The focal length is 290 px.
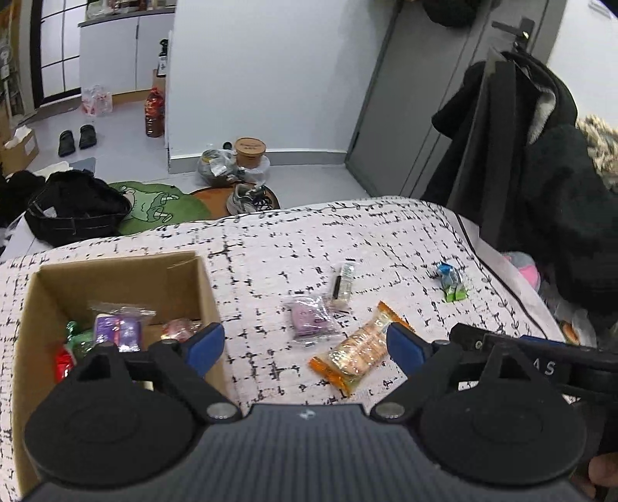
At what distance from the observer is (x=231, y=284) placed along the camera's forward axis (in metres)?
0.314

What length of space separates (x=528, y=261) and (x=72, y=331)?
611 millimetres

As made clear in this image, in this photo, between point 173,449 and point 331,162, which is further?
point 331,162

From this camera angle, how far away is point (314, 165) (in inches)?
58.39

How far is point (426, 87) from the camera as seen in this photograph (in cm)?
94.2

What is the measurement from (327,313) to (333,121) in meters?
1.302

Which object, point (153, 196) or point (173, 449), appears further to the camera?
point (153, 196)

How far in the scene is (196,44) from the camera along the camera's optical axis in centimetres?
84.4

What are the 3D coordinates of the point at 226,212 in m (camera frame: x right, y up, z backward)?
(-0.310, 0.176, -1.069)

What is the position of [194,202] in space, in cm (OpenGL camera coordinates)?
(-44.8, 22.3, -107.3)

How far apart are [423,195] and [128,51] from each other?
2.261 metres

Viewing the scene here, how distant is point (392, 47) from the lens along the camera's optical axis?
1031 mm

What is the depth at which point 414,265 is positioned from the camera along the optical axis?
1.256 feet

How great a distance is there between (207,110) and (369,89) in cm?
79.3

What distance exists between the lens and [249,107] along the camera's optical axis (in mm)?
1148

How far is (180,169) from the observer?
1.201 m

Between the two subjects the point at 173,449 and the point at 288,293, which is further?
the point at 288,293

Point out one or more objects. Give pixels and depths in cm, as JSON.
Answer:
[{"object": "purple packet", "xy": [311, 319], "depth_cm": 27.6}, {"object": "patterned bed cover", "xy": [294, 247], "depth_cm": 36.3}, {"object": "pinkish wrapper", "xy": [178, 328], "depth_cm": 22.0}, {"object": "green rug", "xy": [158, 203], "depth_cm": 103.7}, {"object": "orange-ended cracker pack", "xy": [359, 350], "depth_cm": 26.1}, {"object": "shoe", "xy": [247, 197], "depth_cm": 97.5}]
